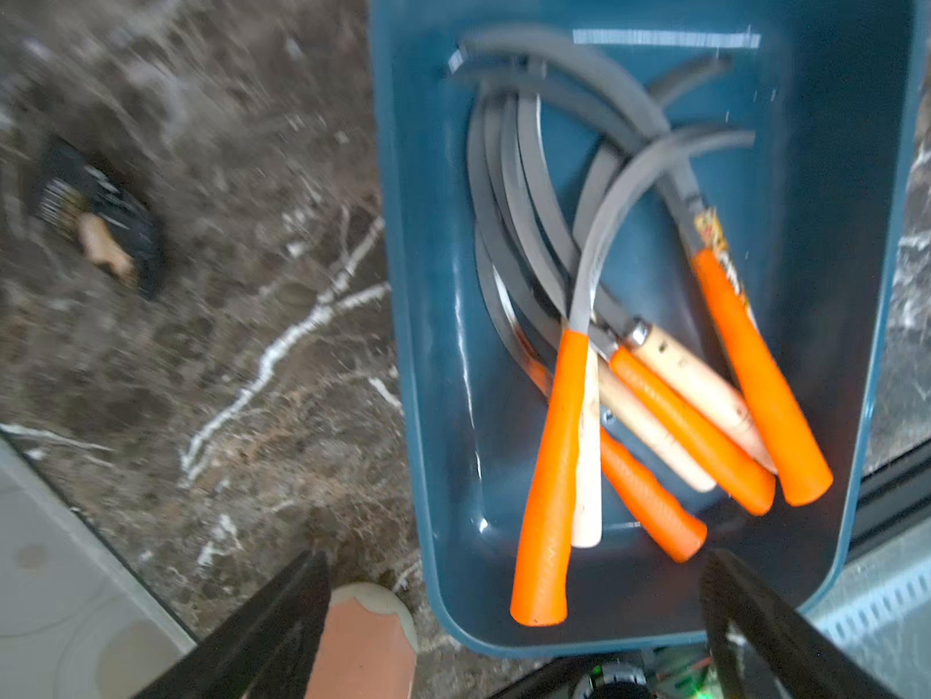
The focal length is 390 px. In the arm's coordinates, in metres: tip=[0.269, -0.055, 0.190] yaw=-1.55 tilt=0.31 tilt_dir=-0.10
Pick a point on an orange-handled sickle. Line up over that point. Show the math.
Orange-handled sickle: pixel (806, 476)
Spot straight below the gripper: (506, 385)
Offset right in the picture ~ 0.162 m
Offset up in the picture ~ -0.035 m
Picture right, in the arm's axes = (cos(yaw), sin(yaw)) = (cos(-1.55), sin(-1.55)) = (0.021, -1.000)
Picture up, in the arm's axes = (-sin(yaw), cos(yaw)) = (1.000, 0.021)
Move = offset right * picture right + offset up * picture up = 0.162 * (0.021, -1.000) + (-0.035) * (1.000, 0.021) = (-0.032, -0.163) m
Target = tip + move = (0.269, -0.055) + (-0.032, -0.163) = (0.237, -0.218) m
Distance to move = sqrt((-0.032)**2 + (-0.163)**2) = 0.166 m
Lined up before moving (within 0.02 m)? 0.166 >= 0.02, so no
